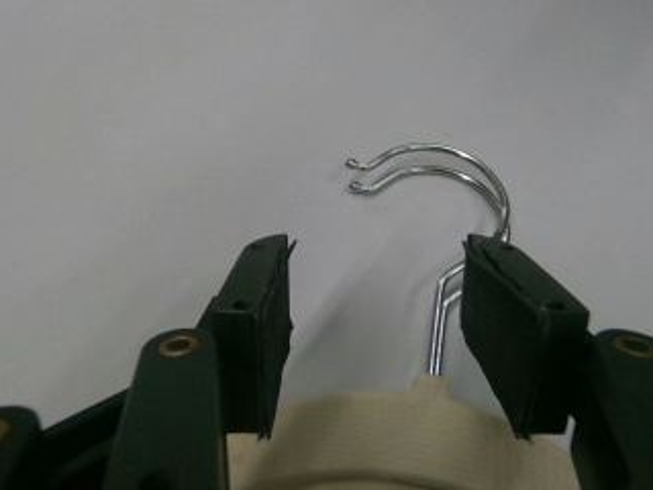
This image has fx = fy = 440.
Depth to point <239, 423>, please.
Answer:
73 millimetres
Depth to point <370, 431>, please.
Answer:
107 millimetres
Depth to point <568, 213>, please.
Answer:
141 millimetres
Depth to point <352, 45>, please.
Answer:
188 millimetres
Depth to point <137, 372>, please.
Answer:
62 millimetres
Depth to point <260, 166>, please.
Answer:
159 millimetres
